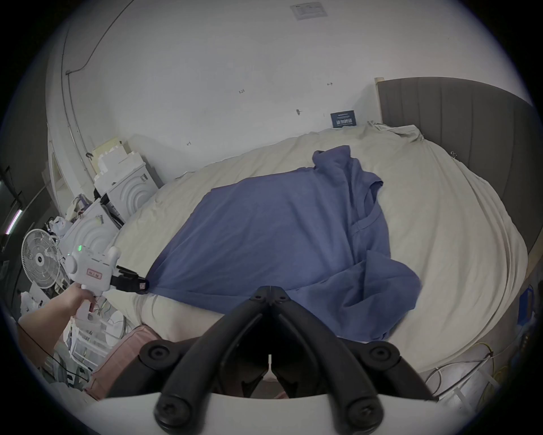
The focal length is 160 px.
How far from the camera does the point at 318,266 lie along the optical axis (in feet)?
0.834

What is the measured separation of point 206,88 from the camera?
36.03 inches

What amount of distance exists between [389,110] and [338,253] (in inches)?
37.93

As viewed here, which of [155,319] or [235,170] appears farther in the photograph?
[235,170]

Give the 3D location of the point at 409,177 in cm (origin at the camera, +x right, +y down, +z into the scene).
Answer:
(36.7, -10.5, 31.5)

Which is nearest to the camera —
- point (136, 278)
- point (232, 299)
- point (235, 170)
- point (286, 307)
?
point (286, 307)

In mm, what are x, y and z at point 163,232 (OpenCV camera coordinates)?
(-430, 61, 546)

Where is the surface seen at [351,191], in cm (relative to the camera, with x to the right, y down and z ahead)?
(19.6, -6.5, 35.7)

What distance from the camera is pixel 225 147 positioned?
1.235 meters

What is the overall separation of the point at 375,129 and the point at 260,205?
0.764 metres

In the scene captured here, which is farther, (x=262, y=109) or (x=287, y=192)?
(x=262, y=109)

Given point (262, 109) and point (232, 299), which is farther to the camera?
point (262, 109)

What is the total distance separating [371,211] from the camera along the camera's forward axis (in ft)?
0.950

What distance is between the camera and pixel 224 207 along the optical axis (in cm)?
51.5

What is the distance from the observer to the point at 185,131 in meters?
1.174

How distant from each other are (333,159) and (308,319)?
1.577ft

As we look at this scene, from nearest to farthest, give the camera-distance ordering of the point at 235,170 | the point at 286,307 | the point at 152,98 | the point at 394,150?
the point at 286,307, the point at 394,150, the point at 235,170, the point at 152,98

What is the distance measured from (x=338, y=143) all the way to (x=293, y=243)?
578 mm

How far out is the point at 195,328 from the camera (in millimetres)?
241

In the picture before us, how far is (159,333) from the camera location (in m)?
0.233

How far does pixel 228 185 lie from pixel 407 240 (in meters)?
0.649

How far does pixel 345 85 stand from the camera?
0.779m

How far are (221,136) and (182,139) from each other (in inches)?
16.32
